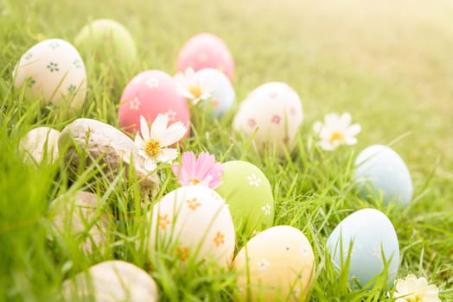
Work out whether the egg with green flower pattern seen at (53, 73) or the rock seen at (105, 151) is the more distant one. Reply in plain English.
Looking at the egg with green flower pattern seen at (53, 73) and the rock seen at (105, 151), the one further back is the egg with green flower pattern.
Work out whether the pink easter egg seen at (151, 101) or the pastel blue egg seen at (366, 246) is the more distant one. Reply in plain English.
Looking at the pink easter egg seen at (151, 101) and the pastel blue egg seen at (366, 246), the one further back is the pink easter egg.
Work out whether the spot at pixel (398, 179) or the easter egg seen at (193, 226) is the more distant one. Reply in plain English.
Looking at the spot at pixel (398, 179) and the easter egg seen at (193, 226), the one further back is the spot at pixel (398, 179).
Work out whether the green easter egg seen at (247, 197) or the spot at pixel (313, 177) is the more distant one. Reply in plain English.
Looking at the green easter egg seen at (247, 197) and the spot at pixel (313, 177), the one further back is the spot at pixel (313, 177).
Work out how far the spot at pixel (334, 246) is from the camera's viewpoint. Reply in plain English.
The distance between the lens and the spot at pixel (334, 246) is 43.6 centimeters.
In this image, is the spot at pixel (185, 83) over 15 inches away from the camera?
yes
